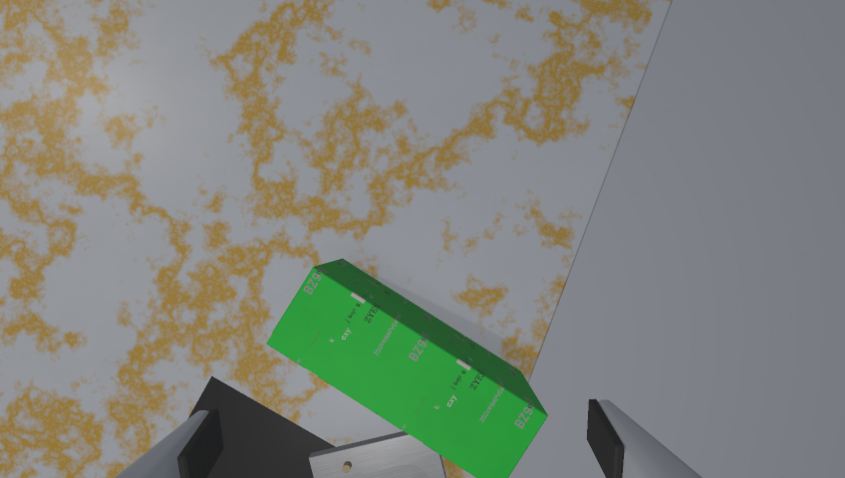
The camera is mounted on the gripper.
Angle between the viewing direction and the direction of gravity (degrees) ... 2 degrees
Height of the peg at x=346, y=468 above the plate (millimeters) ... 9 mm
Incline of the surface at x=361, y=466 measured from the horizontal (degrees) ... 0 degrees
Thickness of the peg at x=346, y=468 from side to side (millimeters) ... 8 mm
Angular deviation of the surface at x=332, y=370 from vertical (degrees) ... 90 degrees
